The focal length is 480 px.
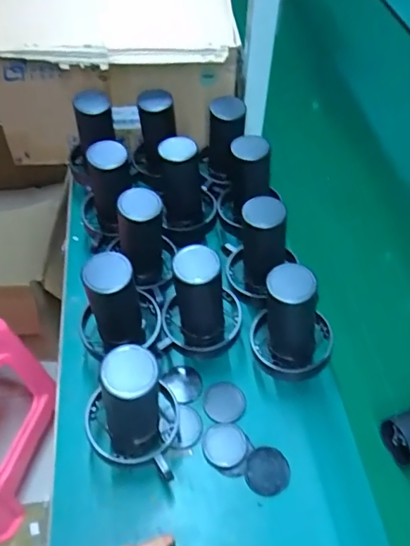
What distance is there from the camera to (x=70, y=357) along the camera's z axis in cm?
62.8

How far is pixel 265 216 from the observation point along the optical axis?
0.569m

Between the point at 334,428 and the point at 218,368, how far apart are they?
0.162 metres

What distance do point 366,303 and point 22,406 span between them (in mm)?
994

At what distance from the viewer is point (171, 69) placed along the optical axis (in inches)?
28.97

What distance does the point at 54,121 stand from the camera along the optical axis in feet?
2.611

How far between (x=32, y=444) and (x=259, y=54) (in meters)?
1.004

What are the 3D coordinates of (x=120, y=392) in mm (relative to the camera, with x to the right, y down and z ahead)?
(-75, 106, 427)

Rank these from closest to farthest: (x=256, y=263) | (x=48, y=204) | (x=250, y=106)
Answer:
1. (x=256, y=263)
2. (x=250, y=106)
3. (x=48, y=204)

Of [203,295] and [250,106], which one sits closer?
[203,295]

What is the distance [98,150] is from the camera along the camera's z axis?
62.6 cm

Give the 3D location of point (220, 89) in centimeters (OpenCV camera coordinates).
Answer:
(2.5, -29.9, 78.6)

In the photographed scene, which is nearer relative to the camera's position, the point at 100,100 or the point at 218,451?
the point at 218,451

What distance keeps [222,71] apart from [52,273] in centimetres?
65.2

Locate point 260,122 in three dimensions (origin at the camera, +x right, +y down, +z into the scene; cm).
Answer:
(9.6, -26.0, 83.0)

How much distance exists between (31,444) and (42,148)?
0.726 m

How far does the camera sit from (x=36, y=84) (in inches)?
29.22

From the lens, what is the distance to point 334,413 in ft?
1.981

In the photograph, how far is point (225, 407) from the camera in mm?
585

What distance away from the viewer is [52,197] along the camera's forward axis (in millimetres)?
1519

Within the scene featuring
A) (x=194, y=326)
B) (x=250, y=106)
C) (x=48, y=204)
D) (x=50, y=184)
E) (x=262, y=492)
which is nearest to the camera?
(x=262, y=492)

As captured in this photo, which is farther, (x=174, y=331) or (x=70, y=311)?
(x=70, y=311)

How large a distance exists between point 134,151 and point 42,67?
18.4 centimetres
